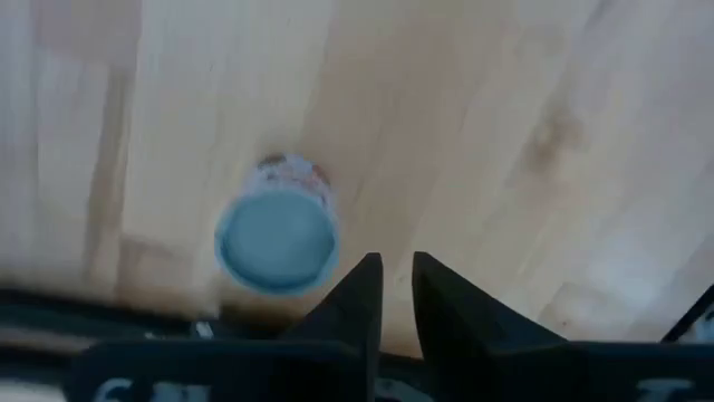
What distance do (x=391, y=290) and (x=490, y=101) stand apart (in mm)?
151

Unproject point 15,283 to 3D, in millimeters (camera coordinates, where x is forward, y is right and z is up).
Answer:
(240, -232, -53)

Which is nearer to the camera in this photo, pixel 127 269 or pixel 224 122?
pixel 224 122

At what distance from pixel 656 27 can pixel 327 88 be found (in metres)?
0.200

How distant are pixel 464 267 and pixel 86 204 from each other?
0.852 feet

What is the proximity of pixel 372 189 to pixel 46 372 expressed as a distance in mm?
263

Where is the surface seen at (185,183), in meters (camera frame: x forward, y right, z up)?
(0.223, -0.108, 0.013)

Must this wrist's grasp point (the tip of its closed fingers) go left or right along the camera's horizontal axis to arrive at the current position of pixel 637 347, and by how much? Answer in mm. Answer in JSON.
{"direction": "right", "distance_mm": 17}

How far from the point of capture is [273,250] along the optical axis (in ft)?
0.598

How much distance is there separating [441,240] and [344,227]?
0.235ft

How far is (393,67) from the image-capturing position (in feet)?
0.681

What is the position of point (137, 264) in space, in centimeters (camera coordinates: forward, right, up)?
(24.3, -15.1, -4.1)

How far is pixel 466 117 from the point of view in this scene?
224mm

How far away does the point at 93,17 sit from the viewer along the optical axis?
0.181m

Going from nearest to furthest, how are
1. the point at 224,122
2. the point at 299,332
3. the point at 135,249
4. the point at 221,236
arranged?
1. the point at 299,332
2. the point at 221,236
3. the point at 224,122
4. the point at 135,249

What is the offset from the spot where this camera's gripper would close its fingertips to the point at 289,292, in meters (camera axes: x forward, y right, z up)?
(0.089, -0.049, -0.029)

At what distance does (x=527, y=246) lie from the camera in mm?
272

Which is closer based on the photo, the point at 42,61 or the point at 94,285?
the point at 42,61

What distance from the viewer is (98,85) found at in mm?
195

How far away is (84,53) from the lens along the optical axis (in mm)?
188

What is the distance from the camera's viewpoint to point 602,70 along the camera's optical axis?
8.68 inches

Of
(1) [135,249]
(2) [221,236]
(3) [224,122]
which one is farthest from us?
(1) [135,249]

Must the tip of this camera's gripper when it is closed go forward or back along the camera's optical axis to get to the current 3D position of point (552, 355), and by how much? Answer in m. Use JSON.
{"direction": "back", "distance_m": 0.069}

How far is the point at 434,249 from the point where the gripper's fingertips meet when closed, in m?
0.161

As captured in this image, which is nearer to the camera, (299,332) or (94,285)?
(299,332)

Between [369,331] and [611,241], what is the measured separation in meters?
0.290

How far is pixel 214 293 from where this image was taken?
26.0cm
